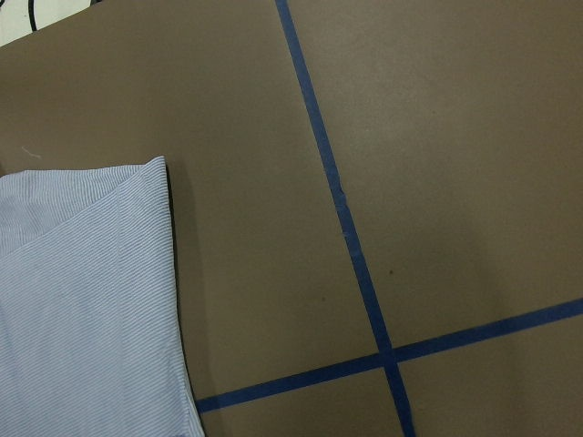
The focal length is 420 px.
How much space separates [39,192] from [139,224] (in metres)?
0.119

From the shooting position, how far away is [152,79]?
39.8cm

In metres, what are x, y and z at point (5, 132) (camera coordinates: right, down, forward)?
(-0.290, -0.086, 0.424)

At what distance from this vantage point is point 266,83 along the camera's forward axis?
0.371 meters

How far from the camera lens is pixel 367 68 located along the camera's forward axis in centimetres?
35.3

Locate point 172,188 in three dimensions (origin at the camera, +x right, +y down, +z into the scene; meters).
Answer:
(-0.105, -0.026, 0.370)

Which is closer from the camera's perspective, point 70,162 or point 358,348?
point 358,348

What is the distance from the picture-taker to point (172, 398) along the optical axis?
31.6cm

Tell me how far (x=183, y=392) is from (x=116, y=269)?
11.9 cm

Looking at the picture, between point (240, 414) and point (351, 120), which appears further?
point (351, 120)

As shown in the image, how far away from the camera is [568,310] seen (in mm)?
284

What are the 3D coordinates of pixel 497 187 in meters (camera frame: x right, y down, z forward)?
(0.151, -0.022, 0.311)

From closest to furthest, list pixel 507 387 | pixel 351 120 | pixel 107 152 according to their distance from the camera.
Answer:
pixel 507 387 < pixel 351 120 < pixel 107 152

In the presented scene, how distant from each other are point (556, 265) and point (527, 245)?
2.2 cm

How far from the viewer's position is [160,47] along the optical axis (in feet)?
1.327

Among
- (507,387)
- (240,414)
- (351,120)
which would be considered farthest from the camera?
(351,120)

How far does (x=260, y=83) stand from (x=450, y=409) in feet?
0.973

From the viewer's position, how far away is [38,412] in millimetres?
346

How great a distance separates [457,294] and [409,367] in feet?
0.204

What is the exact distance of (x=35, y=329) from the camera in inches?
14.31

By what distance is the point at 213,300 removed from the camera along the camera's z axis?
0.339m

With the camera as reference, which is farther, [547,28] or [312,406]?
[547,28]

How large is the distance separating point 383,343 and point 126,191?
0.816ft
